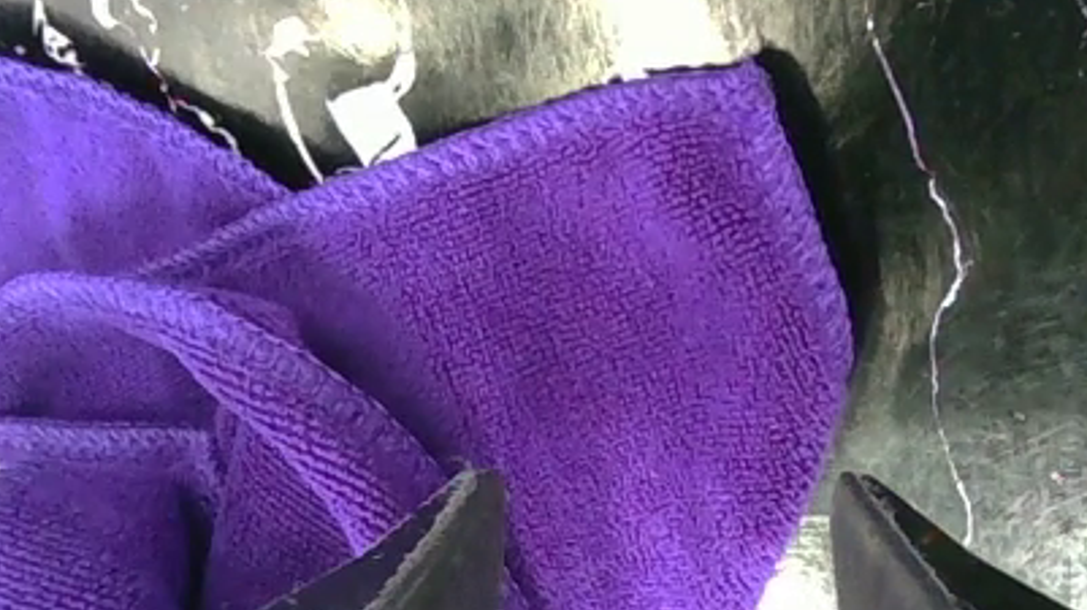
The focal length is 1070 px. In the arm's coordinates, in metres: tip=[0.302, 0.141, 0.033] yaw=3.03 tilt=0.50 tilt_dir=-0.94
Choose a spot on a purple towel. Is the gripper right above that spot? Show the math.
Purple towel: pixel (218, 375)
Where the gripper would land: (686, 467)
Offset right in the picture ≈ -0.061 m
Offset up in the picture ≈ 0.016 m
Picture right, in the arm's axes = (cos(yaw), sin(yaw)) = (cos(3.03), sin(3.03)) = (-0.994, 0.111)
Picture up, in the arm's axes = (-sin(yaw), cos(yaw)) = (-0.111, -0.994)
Move = offset right · picture right + offset up · picture up = -0.061 · (-0.994, 0.111) + 0.016 · (-0.111, -0.994) = (0.059, -0.023) m
New position = tip + move = (0.302, 0.141) + (0.059, -0.023) = (0.361, 0.118) m
Distance to move = √(0.059² + (-0.023)²) = 0.063 m
Lined up (within 0.02 m)? 0.063 ≥ 0.02, so no
